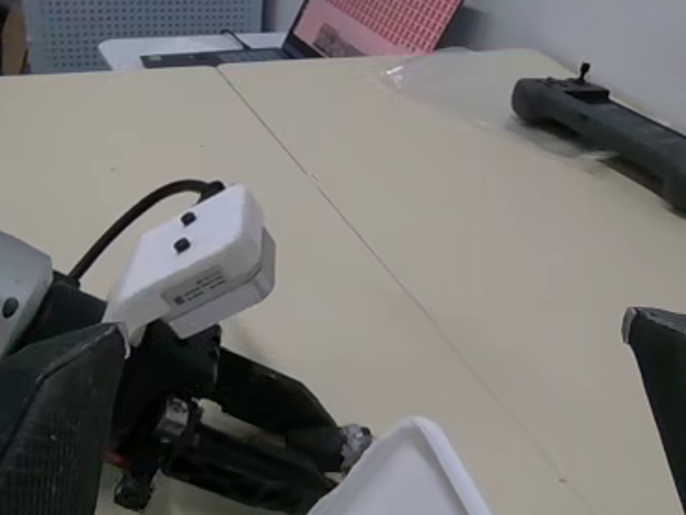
Which is nearer to the camera, would you say: the spot at pixel (644, 354) or the spot at pixel (380, 448)? Use a full sentence.
=> In this photo, of the spot at pixel (644, 354) and the spot at pixel (380, 448), the one closer to the camera is the spot at pixel (644, 354).
Which is nearer to the camera, would you say: the spot at pixel (23, 287) or the spot at pixel (287, 118)? Use a full sentence.
=> In this photo, of the spot at pixel (23, 287) and the spot at pixel (287, 118), the one closer to the camera is the spot at pixel (23, 287).
Which is nearer to the camera, would you say: the spot at pixel (445, 441) or the spot at pixel (125, 502)? Use a full sentence.
=> In this photo, of the spot at pixel (445, 441) and the spot at pixel (125, 502), the one closer to the camera is the spot at pixel (445, 441).
Give me the depth of the spot at pixel (246, 224). No need to be exact. Use a full sentence.
=> Relative to the camera, the spot at pixel (246, 224) sits at a depth of 24 centimetres.
